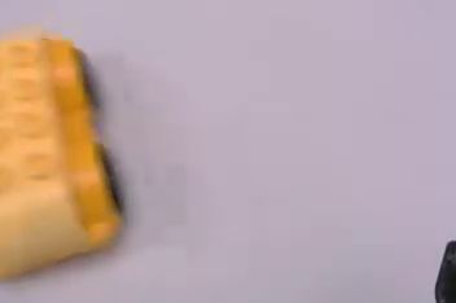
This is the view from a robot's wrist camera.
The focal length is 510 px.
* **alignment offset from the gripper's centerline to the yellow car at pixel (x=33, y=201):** Left 0.053 meters, down 0.036 meters
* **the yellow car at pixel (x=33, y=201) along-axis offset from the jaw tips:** 0.066 meters
